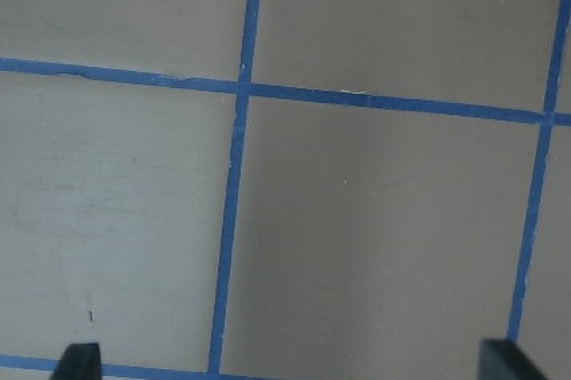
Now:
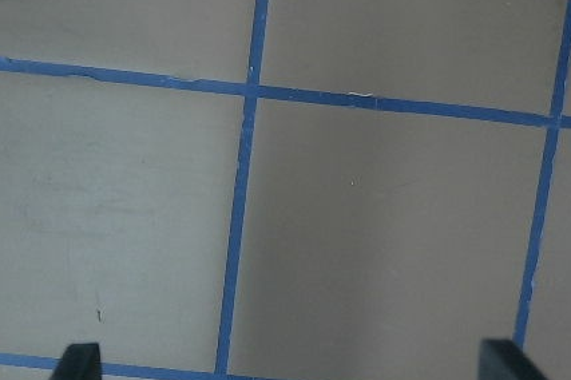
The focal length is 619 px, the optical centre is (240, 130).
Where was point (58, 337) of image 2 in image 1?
[49, 338]
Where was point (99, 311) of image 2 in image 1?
[90, 311]
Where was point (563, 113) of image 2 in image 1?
[556, 110]
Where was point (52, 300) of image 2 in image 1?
[43, 300]
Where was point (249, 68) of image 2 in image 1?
[241, 66]
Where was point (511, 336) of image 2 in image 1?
[506, 334]
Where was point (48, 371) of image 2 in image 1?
[43, 372]
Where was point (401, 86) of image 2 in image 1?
[394, 83]
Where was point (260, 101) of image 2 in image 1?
[251, 99]
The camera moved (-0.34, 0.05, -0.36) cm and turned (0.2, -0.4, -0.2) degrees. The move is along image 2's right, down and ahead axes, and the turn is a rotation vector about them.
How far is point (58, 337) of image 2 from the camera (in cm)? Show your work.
Same point in image 1: (49, 338)
Lens distortion: small
With the camera's turn undone = (49, 338) rotated by (-0.2, 0.4, 0.2) degrees = (53, 339)
Shift in x = 53 - 58 = -5 px, too small to triangulate
Depth ≈ 50.5 cm
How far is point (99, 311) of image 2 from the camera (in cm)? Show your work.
Same point in image 1: (90, 311)
Lens distortion: small
With the camera's turn undone = (90, 311) rotated by (-0.2, 0.4, 0.2) degrees = (94, 313)
Shift in x = 94 - 99 = -5 px, too small to triangulate
Depth ≈ 50.3 cm
